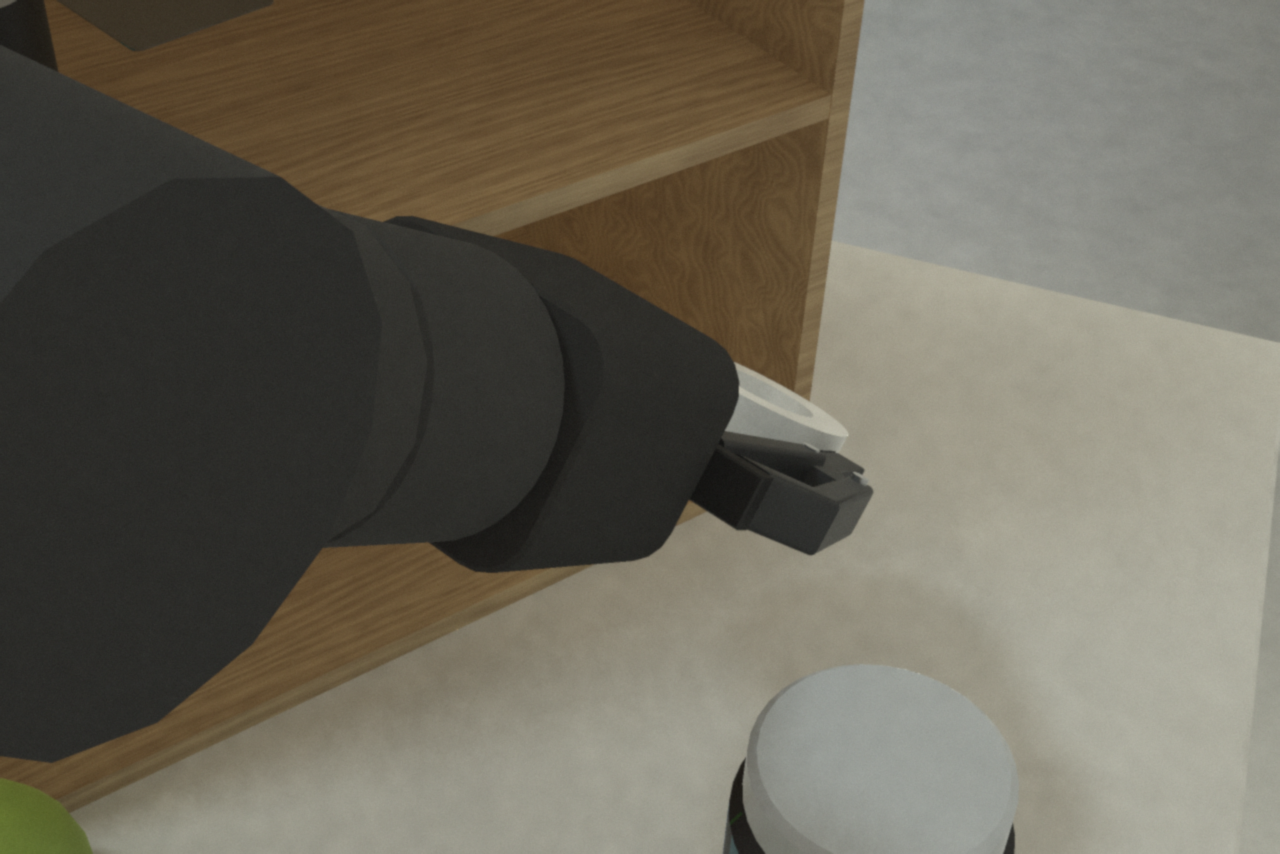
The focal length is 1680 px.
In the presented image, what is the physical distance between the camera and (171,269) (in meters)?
0.192

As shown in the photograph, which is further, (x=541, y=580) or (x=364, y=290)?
(x=541, y=580)

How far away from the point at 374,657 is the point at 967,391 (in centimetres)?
26.8

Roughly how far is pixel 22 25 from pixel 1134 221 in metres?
2.115

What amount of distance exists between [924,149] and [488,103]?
2.042 metres

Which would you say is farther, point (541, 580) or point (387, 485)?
point (541, 580)

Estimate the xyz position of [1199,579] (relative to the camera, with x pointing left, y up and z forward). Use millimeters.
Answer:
(-199, -54, 599)

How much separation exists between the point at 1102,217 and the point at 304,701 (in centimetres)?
200.5

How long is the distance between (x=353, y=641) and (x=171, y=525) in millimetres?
345

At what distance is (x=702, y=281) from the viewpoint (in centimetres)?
63.0

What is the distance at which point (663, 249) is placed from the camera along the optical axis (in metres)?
0.644

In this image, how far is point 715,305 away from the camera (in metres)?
0.628

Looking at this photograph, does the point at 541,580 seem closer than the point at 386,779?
No

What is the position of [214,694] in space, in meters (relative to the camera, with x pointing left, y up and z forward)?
(0.134, -0.084, 0.530)

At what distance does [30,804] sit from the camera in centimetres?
44.3

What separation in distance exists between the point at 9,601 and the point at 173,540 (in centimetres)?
2.5

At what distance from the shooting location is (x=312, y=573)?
572 mm

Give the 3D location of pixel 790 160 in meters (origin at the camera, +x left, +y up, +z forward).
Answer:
(-0.050, 0.088, 0.557)

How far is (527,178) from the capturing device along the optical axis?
0.483 meters

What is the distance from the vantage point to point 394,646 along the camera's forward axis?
0.551 m

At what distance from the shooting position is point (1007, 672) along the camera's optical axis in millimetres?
562

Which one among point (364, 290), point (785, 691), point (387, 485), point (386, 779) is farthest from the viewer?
point (386, 779)

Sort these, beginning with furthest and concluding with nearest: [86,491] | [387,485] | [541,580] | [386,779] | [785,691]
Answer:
[541,580] > [386,779] > [785,691] > [387,485] > [86,491]
